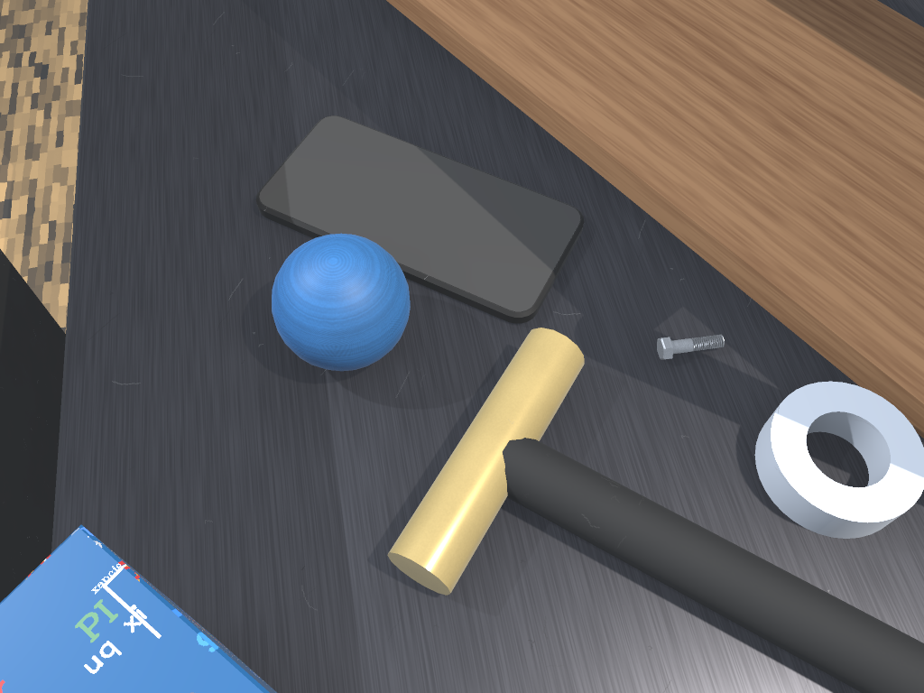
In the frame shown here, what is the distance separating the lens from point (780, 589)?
0.921ft

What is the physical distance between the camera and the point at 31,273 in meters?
1.254

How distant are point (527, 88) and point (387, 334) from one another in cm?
17.4

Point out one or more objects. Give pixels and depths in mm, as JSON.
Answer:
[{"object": "ball", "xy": [340, 301], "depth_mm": 308}, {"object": "hammer", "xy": [630, 531], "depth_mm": 292}]

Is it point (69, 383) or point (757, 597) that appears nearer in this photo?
point (757, 597)

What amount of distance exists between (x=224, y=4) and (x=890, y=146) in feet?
1.228

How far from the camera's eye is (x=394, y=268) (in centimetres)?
32.6

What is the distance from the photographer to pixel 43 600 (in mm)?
178

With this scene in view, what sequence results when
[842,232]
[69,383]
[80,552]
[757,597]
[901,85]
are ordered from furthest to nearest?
[901,85]
[842,232]
[69,383]
[757,597]
[80,552]

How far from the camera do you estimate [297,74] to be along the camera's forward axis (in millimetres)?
448

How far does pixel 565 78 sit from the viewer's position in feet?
1.394

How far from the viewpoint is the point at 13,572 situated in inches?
33.92

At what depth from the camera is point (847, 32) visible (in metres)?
0.447

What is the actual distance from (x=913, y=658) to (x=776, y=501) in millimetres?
72

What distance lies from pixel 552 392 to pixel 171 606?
7.07 inches

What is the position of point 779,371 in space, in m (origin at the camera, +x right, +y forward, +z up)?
(0.139, 0.355, -0.011)

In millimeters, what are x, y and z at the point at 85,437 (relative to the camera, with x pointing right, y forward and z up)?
(-155, 335, -37)

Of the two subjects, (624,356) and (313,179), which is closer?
(624,356)
